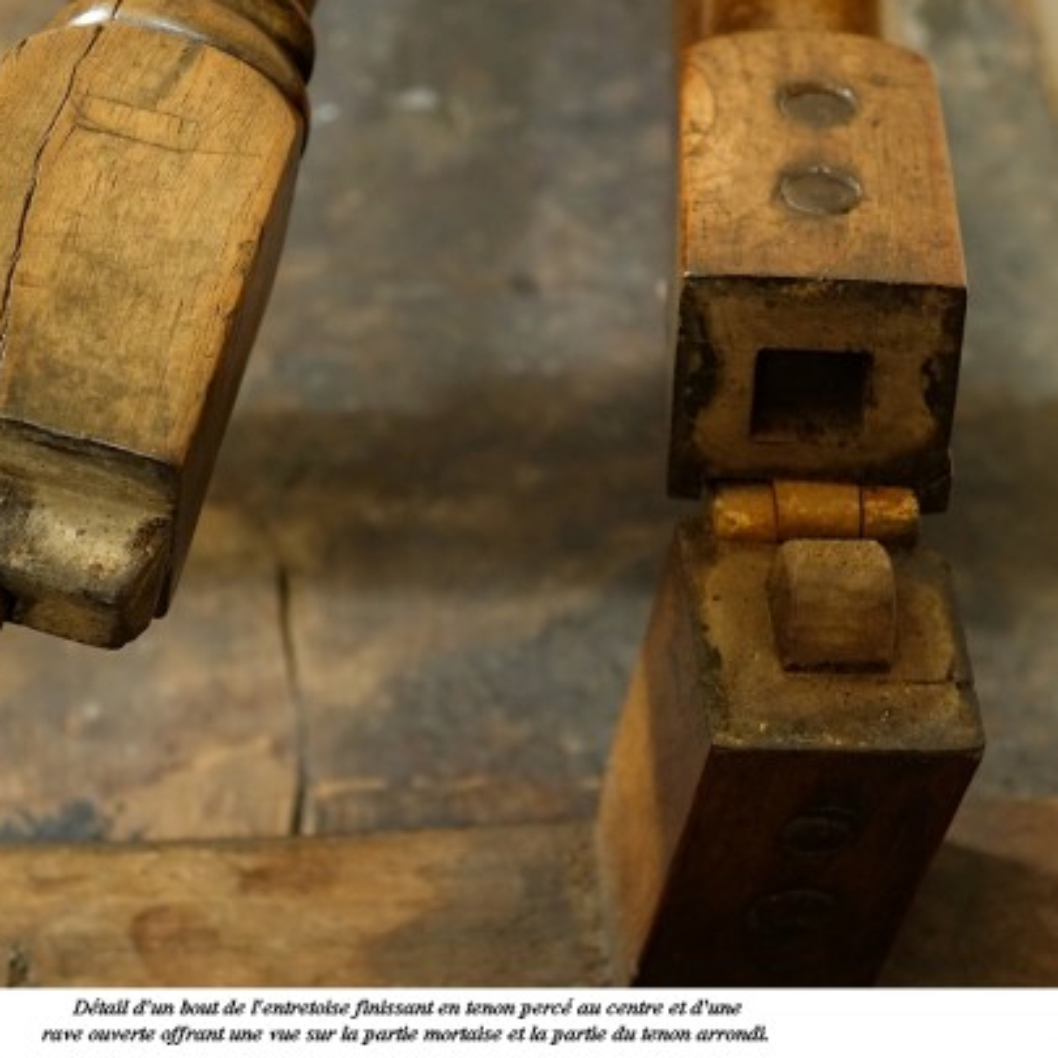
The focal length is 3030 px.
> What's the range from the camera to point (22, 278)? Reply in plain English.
Roughly 466 millimeters from the viewpoint.
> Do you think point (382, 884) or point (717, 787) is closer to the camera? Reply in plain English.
Going with point (717, 787).
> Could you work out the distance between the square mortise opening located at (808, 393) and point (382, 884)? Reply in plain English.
146 millimeters or so.
